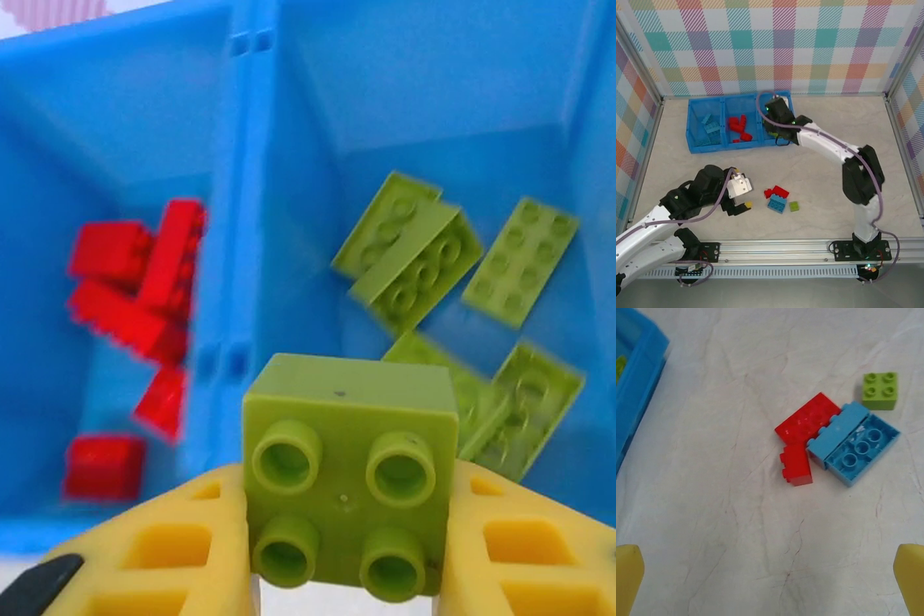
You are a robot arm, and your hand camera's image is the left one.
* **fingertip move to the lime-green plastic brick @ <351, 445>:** right by 0.0 centimetres; up by 2.3 centimetres; back by 1.3 centimetres
